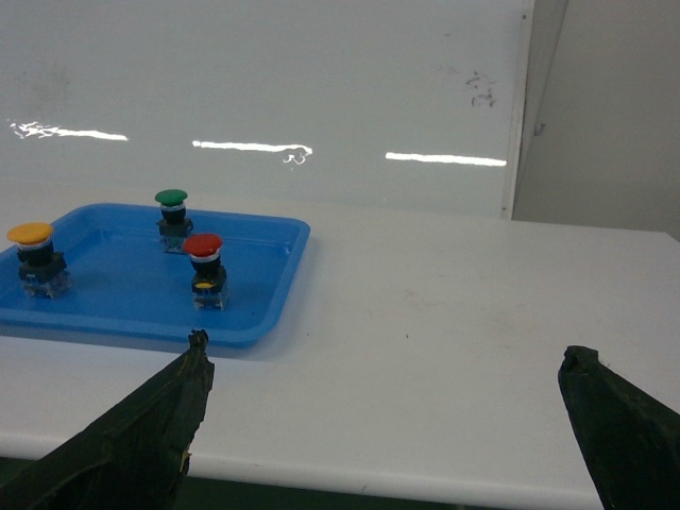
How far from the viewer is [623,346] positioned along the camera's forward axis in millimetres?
452

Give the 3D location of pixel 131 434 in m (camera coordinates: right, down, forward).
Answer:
(-0.037, 0.029, 0.071)

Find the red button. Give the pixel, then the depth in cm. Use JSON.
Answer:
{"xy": [204, 271], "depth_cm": 42.9}

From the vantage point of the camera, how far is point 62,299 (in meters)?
0.458

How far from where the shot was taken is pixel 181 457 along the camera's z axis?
87 millimetres

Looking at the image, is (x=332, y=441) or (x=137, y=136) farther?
(x=137, y=136)

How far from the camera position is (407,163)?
742 millimetres

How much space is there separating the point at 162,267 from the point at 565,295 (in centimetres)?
50.8

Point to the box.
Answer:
(267, 309)

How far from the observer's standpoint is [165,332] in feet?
1.253

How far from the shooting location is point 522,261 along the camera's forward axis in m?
0.600

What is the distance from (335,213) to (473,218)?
23.6 cm

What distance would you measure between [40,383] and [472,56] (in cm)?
75.0

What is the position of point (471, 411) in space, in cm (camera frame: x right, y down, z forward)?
(10.8, 12.9, 36.7)

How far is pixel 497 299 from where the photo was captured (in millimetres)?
519

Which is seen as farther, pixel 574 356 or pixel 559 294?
pixel 559 294

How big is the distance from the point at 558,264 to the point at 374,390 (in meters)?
0.371

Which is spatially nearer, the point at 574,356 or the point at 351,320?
the point at 574,356

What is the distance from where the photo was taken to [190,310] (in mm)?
453
